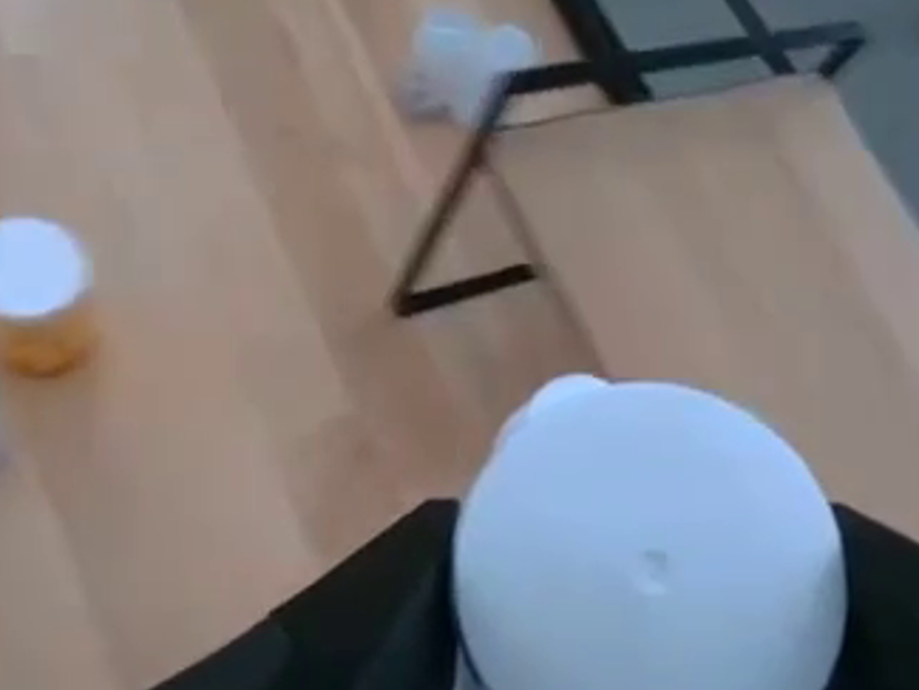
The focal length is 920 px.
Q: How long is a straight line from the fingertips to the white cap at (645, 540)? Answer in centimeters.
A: about 2.0 cm
